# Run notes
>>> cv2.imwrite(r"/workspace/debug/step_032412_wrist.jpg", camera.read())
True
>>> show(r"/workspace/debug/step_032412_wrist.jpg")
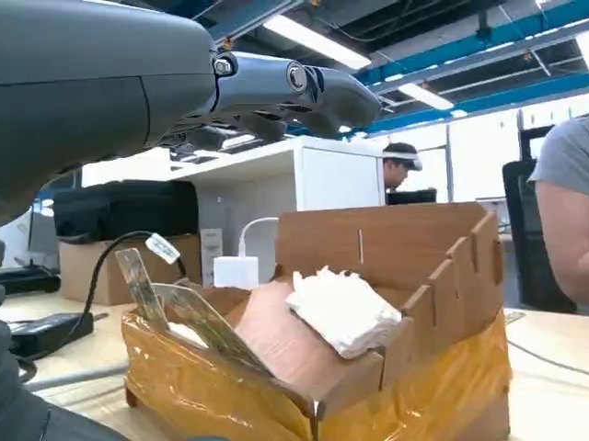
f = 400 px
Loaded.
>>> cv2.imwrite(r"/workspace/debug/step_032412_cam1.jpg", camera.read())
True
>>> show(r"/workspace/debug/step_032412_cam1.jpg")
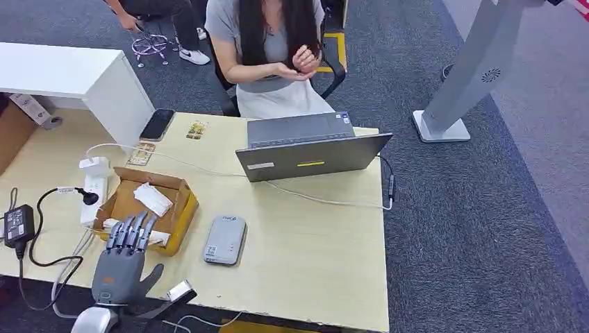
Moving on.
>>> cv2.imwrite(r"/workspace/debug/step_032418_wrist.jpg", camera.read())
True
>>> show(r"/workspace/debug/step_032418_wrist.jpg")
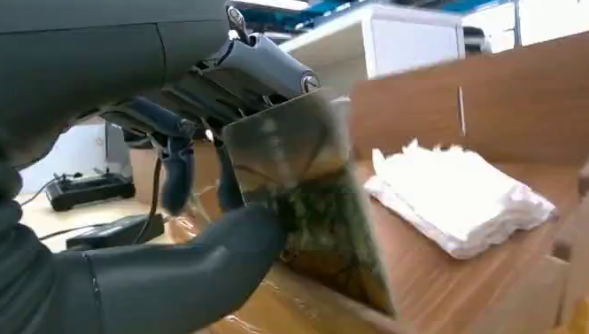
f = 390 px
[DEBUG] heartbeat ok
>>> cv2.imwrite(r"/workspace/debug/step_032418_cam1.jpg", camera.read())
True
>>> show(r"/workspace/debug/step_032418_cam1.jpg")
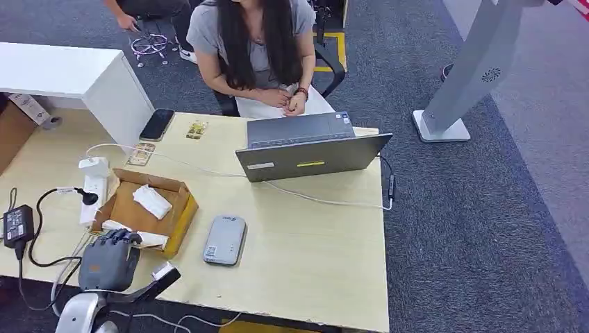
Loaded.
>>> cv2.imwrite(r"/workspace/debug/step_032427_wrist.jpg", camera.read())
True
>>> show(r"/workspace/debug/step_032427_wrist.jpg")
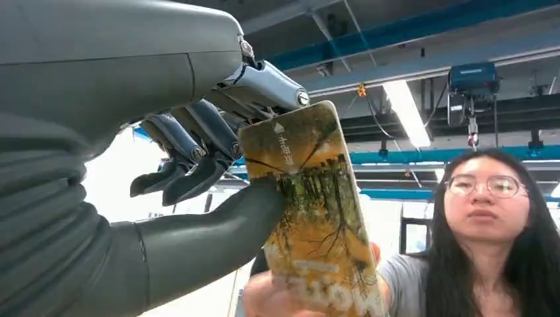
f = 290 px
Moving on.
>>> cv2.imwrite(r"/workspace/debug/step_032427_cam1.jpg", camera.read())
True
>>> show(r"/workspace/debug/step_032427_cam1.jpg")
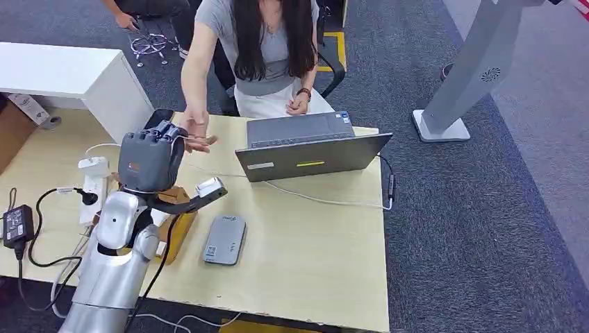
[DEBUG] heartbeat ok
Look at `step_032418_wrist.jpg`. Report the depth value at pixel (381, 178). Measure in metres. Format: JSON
{"estimate_m": 0.224}
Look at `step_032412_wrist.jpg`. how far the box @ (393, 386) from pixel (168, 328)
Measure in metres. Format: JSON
{"estimate_m": 0.137}
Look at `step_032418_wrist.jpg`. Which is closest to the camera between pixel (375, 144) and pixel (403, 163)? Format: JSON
{"estimate": "pixel (403, 163)"}
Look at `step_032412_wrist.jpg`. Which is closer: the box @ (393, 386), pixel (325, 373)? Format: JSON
{"estimate": "box @ (393, 386)"}
